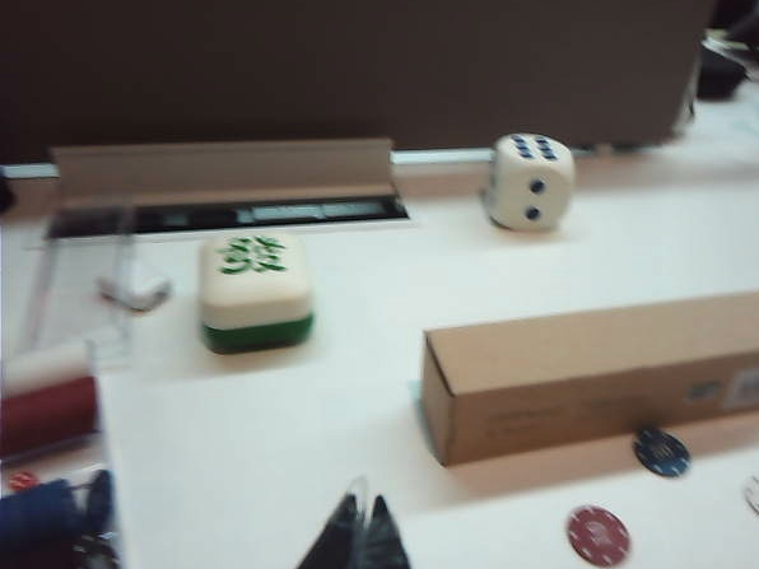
To get the tool pointing straight at the red chip at pixel x=599, y=535, which way do I go and by how much? Measure in centimetres. Answer in JSON. Use signs: + is left and up. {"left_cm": -11.9, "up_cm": -22.9}
For the fingertips, which is closer: the box at pixel x=532, y=382 or the blue chip at pixel x=664, y=455? Answer in JSON. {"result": "box"}
